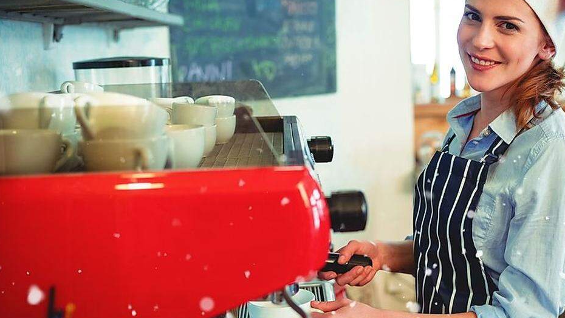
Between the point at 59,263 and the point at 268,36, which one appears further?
the point at 268,36

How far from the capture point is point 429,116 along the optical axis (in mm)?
3549

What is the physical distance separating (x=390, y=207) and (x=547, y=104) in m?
2.06

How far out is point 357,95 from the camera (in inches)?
121

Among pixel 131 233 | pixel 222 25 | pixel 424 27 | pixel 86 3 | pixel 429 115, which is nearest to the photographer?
pixel 131 233

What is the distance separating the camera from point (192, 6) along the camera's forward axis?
106 inches

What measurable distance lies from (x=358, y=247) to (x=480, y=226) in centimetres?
28

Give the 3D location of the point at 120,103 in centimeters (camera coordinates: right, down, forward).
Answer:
(-18, -6, 70)

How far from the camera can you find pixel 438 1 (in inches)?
195

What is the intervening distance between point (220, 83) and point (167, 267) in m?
0.65

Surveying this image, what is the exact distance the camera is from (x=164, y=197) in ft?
2.14

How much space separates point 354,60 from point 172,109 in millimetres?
2228

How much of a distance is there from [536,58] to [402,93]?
184 cm

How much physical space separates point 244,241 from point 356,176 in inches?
98.0

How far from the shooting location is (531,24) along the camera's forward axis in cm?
116

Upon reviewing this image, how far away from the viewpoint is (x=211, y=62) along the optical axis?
2.78 m

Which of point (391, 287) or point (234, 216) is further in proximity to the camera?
point (391, 287)

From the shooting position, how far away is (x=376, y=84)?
3.05 m

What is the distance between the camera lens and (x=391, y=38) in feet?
9.84

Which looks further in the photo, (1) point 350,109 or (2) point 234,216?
(1) point 350,109

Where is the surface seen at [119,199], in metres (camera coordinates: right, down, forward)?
(-0.17, 0.04, 0.65)

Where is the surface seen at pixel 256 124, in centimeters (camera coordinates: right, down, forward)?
(-4, -5, 97)

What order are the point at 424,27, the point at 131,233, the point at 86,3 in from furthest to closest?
the point at 424,27 → the point at 86,3 → the point at 131,233
